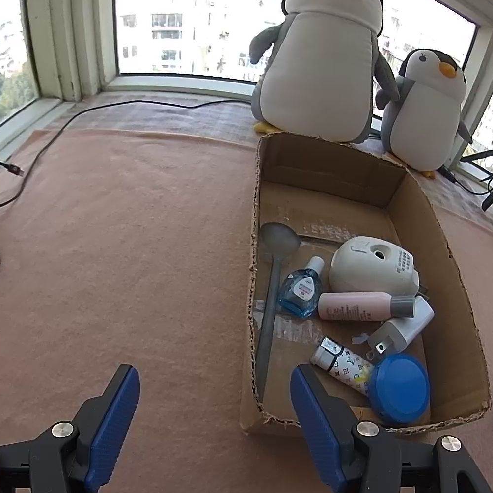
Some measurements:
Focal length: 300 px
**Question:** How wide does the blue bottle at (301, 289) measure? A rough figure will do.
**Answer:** ~3 cm.

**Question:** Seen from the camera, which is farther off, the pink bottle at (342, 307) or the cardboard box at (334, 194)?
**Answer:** The cardboard box.

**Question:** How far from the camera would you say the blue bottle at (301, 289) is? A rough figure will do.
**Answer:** ~21 cm.

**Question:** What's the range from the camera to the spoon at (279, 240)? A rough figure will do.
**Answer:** ~25 cm.

